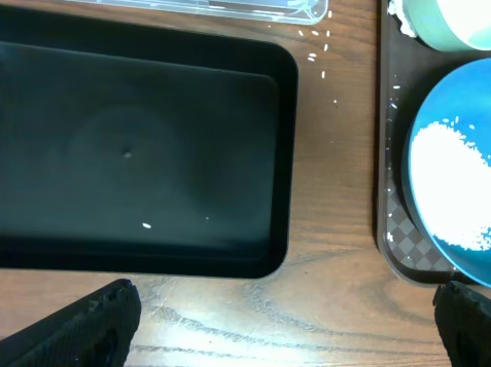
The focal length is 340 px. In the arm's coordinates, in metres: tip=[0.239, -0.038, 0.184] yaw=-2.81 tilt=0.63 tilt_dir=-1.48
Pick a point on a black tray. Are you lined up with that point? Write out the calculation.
Black tray: at (127, 119)
Where the gripper would land if it went straight down: (246, 257)
Error right in the image ≈ -0.102 m
Error up in the image ≈ 0.111 m
Image right, in the arm's axes = (cos(yaw), sin(yaw)) = (cos(-2.81), sin(-2.81)) = (-0.946, -0.326)
Image up, in the arm's axes = (-sin(yaw), cos(yaw)) = (0.326, -0.946)
Move = error right · image right + error up · image up = -0.102 · (-0.946, -0.326) + 0.111 · (0.326, -0.946) = (0.133, -0.072) m
New position = tip + move = (0.239, -0.038) + (0.133, -0.072) = (0.372, -0.110) m
Distance to move = √(0.133² + (-0.072)²) = 0.151 m
Lined up (within 0.02 m)? 0.151 ≥ 0.02, so no
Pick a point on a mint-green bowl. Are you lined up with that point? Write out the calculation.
Mint-green bowl: at (486, 22)
Where the gripper would land if it went straight down: (246, 257)
Error right in the image ≈ 0.226 m
Error up in the image ≈ 0.228 m
Image right, in the arm's axes = (cos(yaw), sin(yaw)) = (cos(-2.81), sin(-2.81)) = (-0.946, -0.326)
Image up, in the arm's axes = (-sin(yaw), cos(yaw)) = (0.326, -0.946)
Move = error right · image right + error up · image up = 0.226 · (-0.946, -0.326) + 0.228 · (0.326, -0.946) = (-0.139, -0.289) m
New position = tip + move = (0.239, -0.038) + (-0.139, -0.289) = (0.100, -0.327) m
Distance to move = √((-0.139)² + (-0.289)²) = 0.321 m
Lined up (within 0.02 m)? 0.321 ≥ 0.02, so no
